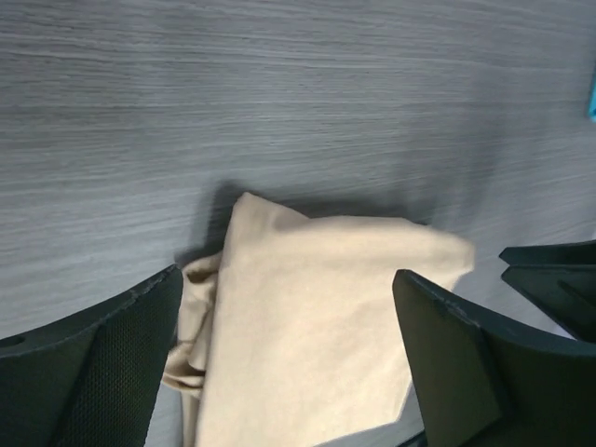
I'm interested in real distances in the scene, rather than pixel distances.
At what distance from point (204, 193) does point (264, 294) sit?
7.9 centimetres

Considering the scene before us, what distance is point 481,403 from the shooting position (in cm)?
8.0

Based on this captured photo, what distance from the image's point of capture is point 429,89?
0.298 m

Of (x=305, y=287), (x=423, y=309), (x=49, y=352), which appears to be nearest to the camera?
(x=49, y=352)

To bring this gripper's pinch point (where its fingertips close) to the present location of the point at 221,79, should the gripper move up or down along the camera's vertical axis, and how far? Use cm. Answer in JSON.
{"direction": "up", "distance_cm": 10.4}

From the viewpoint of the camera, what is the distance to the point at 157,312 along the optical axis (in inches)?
4.65

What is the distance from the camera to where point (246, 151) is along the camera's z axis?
239mm

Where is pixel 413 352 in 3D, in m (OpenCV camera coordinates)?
(0.039, 0.043, 0.123)

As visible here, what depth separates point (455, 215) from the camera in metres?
0.380

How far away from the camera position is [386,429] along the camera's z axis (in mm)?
485

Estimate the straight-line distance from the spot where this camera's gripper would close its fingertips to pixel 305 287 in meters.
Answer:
0.118

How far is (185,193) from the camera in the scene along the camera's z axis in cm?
23.0

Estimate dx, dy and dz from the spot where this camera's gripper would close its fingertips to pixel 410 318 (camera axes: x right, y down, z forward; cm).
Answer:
(4.2, 1.4, -2.3)

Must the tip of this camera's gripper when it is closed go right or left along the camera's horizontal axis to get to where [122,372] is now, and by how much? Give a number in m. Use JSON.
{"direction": "left", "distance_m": 0.042}

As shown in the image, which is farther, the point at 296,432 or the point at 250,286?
the point at 296,432

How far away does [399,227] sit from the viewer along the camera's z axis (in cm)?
28.0

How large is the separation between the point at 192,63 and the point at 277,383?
245 mm

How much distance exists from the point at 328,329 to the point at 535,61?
1.063 ft

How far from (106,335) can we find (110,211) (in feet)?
0.478

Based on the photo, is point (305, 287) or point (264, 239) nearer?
point (264, 239)

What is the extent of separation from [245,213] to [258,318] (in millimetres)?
79

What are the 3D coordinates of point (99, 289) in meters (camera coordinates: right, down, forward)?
(-0.124, 0.039, 0.225)

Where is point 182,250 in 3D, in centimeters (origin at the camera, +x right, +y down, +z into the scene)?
(-7.7, 1.6, 24.3)

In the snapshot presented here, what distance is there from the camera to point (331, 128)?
264 millimetres

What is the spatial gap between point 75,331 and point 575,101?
52.1 cm

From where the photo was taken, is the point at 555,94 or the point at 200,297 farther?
the point at 555,94

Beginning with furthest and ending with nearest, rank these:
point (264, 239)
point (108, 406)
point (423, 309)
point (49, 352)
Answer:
point (264, 239), point (423, 309), point (108, 406), point (49, 352)
